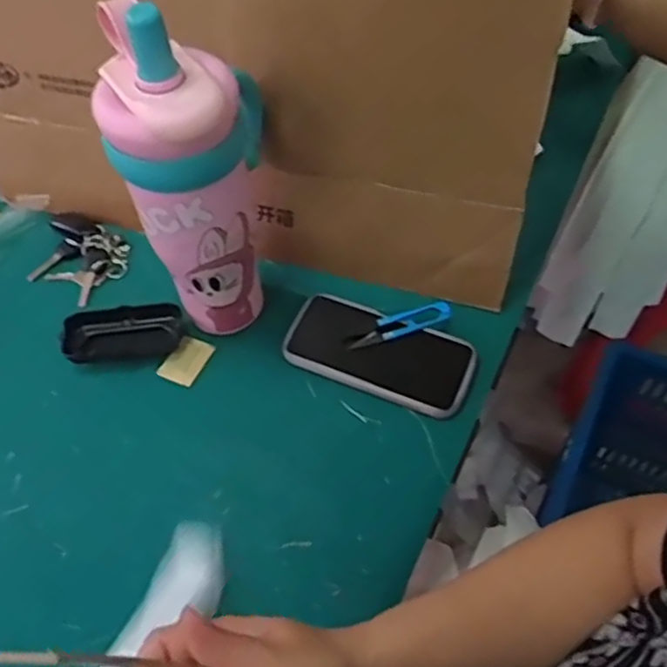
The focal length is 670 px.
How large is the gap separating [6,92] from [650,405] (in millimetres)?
1073

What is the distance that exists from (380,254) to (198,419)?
0.24 metres

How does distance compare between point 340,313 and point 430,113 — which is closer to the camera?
point 430,113

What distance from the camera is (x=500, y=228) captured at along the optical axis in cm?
61.6

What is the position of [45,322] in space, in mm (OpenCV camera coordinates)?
(-296, -11, 686)

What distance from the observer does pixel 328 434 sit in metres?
0.60

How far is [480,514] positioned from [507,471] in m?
0.14

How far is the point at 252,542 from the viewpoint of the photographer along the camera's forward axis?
1.767 feet

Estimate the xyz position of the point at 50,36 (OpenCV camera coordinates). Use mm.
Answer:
(-270, -285, 640)

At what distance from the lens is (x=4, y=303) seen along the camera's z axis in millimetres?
706

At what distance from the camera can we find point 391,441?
589 millimetres

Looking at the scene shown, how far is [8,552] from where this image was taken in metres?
0.55

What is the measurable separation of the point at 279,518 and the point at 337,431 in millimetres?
93

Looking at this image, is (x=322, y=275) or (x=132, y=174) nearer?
(x=132, y=174)

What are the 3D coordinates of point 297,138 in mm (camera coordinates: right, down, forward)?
(-34, -182, 624)

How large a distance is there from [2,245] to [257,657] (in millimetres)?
592

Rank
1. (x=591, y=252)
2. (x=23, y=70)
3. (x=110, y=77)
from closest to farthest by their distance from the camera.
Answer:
1. (x=110, y=77)
2. (x=23, y=70)
3. (x=591, y=252)

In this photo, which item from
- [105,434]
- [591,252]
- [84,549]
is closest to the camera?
[84,549]

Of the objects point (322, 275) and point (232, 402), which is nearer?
point (232, 402)

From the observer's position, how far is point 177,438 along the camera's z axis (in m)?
0.60

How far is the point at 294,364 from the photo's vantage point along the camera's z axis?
0.63 m

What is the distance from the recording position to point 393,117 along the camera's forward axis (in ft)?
2.02

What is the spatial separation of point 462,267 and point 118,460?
1.200ft
